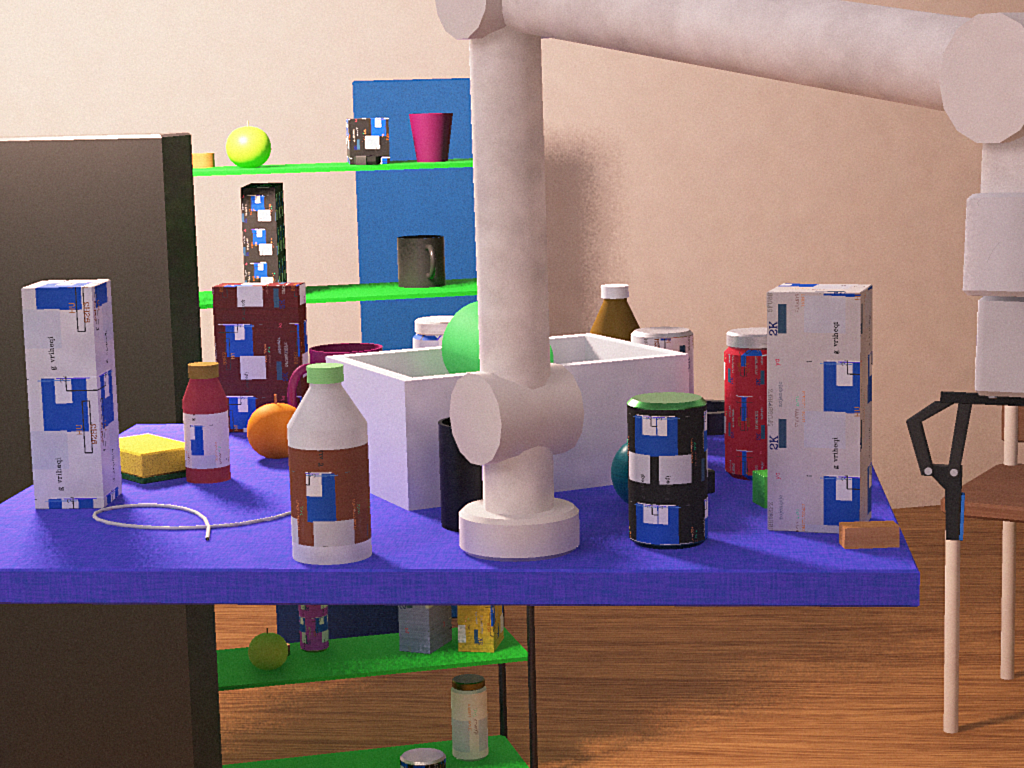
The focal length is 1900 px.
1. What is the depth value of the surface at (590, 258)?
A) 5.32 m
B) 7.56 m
A
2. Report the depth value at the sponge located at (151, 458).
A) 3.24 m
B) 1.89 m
B
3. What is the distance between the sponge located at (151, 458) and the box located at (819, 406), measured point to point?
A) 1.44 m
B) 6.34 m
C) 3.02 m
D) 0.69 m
D
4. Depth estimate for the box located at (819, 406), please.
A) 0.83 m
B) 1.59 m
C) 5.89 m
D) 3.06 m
B
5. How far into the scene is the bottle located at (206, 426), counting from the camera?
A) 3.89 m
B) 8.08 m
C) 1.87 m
C
